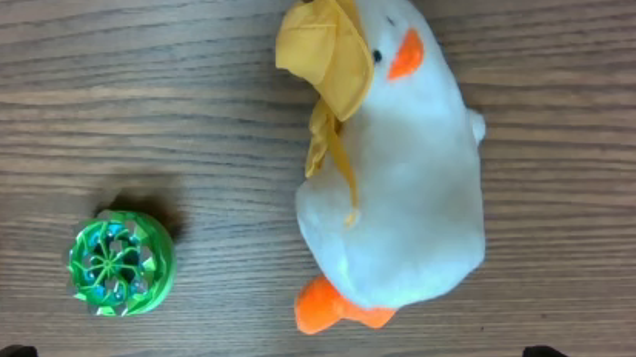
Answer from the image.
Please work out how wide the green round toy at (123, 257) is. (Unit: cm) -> 5.2 centimetres
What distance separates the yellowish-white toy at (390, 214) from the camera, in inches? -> 7.0 inches
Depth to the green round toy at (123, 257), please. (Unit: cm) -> 23.6 centimetres
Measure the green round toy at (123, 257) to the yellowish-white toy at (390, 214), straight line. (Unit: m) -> 0.129 metres
